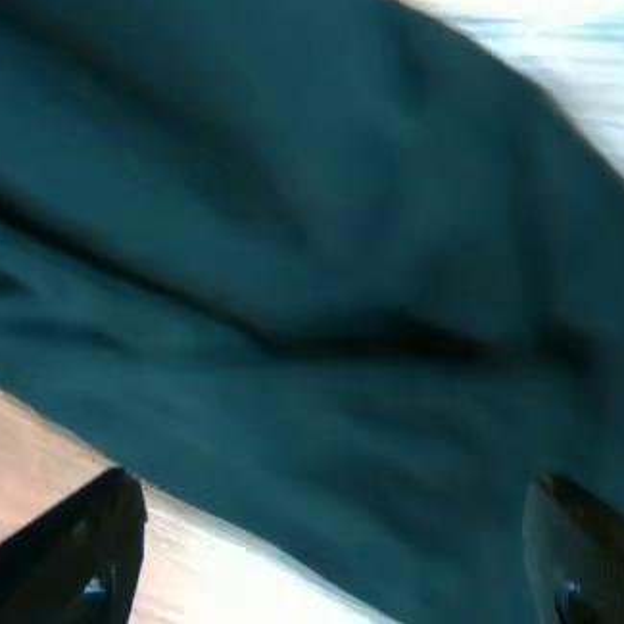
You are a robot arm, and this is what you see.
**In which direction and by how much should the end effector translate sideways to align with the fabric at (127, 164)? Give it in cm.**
7.7 left

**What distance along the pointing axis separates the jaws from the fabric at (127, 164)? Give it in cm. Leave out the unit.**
15.4

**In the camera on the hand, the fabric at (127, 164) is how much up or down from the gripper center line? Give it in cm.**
1.3 up

